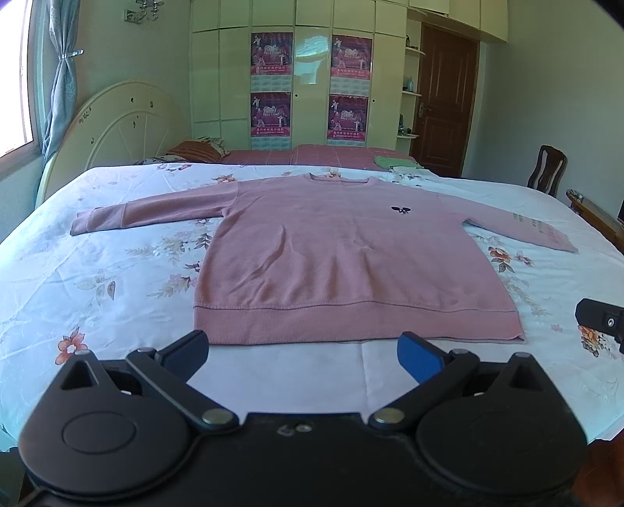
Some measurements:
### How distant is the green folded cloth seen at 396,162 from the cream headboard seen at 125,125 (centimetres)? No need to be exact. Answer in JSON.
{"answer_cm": 174}

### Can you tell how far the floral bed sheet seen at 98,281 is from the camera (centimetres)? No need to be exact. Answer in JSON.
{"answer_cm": 38}

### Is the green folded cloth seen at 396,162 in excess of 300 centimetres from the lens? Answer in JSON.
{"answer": false}

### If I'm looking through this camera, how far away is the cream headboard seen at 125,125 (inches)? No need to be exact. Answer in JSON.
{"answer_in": 51}

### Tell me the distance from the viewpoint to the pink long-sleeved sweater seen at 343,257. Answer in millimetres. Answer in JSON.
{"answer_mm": 447}

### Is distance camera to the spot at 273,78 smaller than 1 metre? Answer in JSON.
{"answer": false}

